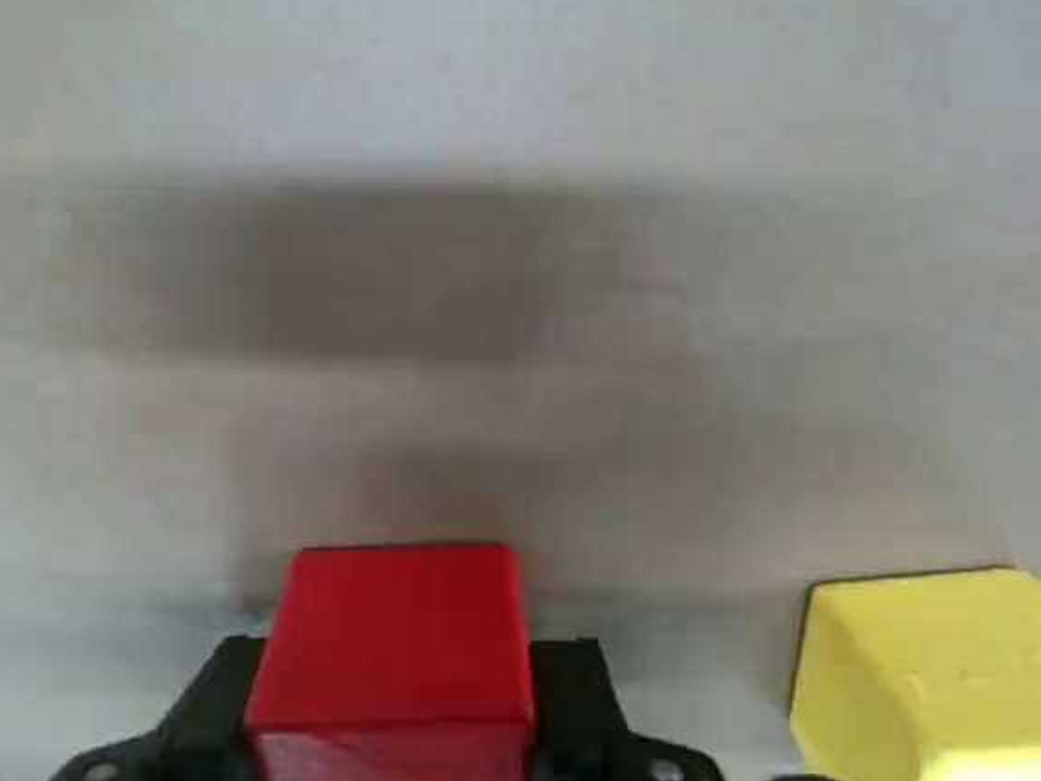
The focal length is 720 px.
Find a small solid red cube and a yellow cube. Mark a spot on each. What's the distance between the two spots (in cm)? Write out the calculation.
Small solid red cube: pixel (390, 709), depth ≈ 11.3 cm
Yellow cube: pixel (916, 709), depth ≈ 13.0 cm
Gap in the image plane ≈ 9.6 cm
Depth gap = 13.0 − 11.3 = 1.7 cm
Total distance = √(gap in the image plane² + depth gap²) = √(9.6² + 1.7²) = 9.7 cm
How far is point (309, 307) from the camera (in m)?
0.13
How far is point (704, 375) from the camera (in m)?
0.14
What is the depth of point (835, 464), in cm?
15.2
